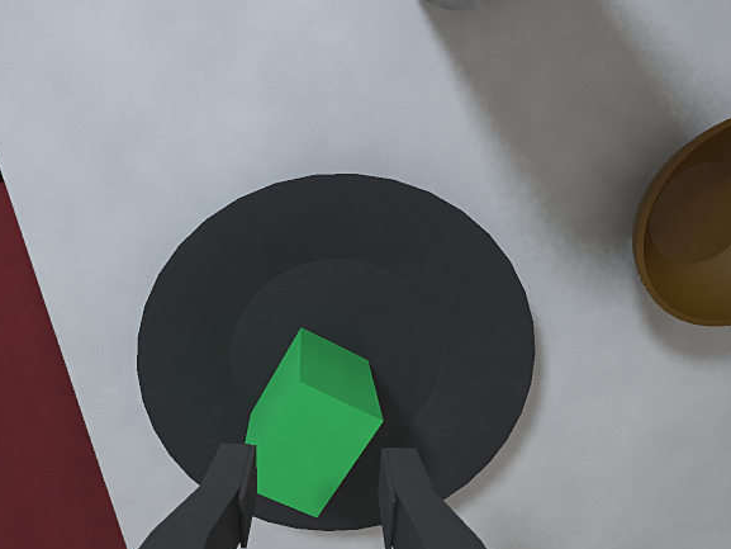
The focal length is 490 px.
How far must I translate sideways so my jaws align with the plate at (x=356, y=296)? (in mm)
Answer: 18 mm right
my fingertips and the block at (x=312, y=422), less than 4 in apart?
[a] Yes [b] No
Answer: [a] Yes
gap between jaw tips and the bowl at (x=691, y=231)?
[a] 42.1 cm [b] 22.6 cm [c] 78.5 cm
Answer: [b] 22.6 cm
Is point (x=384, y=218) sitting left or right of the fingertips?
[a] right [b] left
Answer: [a] right
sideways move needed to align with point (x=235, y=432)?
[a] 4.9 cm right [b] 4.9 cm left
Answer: [b] 4.9 cm left
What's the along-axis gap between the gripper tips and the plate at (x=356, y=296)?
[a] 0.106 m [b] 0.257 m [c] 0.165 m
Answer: [a] 0.106 m
